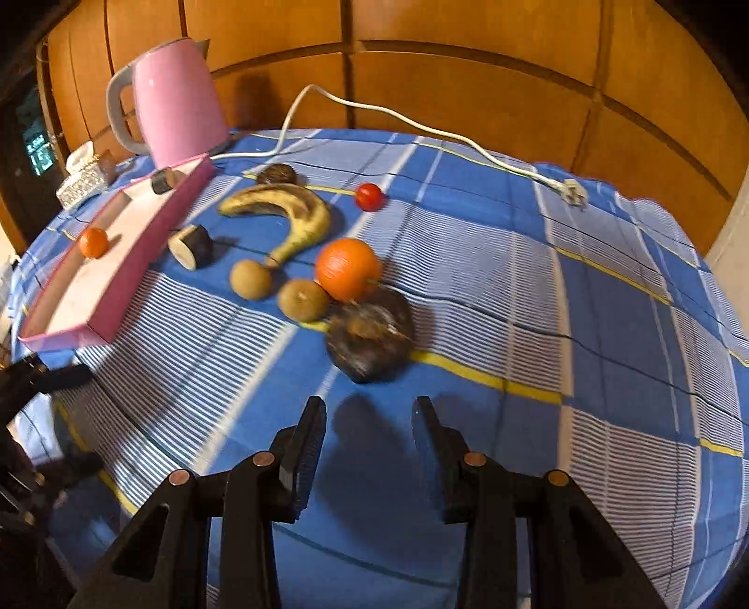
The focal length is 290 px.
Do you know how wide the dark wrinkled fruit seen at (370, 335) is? 0.045 metres.
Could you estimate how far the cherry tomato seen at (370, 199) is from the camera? 0.233 metres.
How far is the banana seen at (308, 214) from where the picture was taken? 0.208 metres.
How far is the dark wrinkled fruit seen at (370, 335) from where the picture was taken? 0.137 metres.
